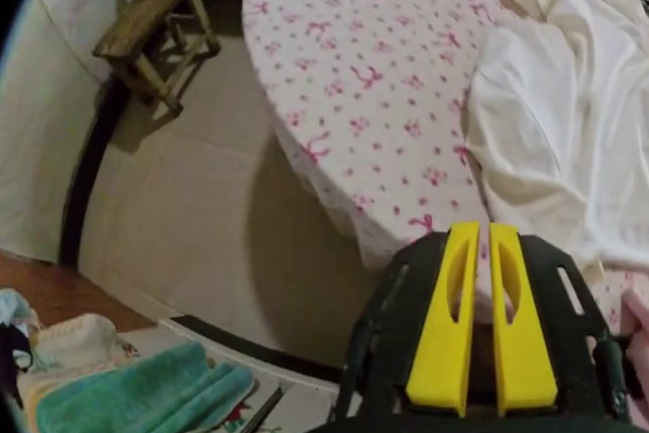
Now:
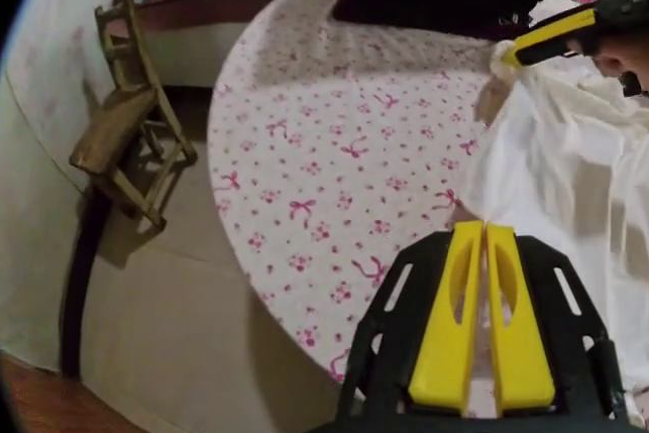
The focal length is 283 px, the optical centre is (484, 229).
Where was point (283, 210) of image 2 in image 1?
[301, 30]
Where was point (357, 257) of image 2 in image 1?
[357, 67]
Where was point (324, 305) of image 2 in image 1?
[318, 97]
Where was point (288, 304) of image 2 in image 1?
[287, 95]
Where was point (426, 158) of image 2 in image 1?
[436, 10]
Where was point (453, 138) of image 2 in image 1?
[465, 1]
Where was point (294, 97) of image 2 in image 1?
out of view
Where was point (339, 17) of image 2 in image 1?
out of view
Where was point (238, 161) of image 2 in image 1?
out of view
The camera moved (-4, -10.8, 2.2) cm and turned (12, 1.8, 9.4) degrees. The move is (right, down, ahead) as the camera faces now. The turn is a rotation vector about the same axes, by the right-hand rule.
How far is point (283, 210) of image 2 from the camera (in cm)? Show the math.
Same point in image 1: (301, 30)
Lens distortion: too large to triangulate
Estimated depth ~ 22.5 cm
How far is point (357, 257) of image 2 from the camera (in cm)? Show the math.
Same point in image 1: (357, 67)
Lens distortion: too large to triangulate
Estimated depth ~ 23.3 cm
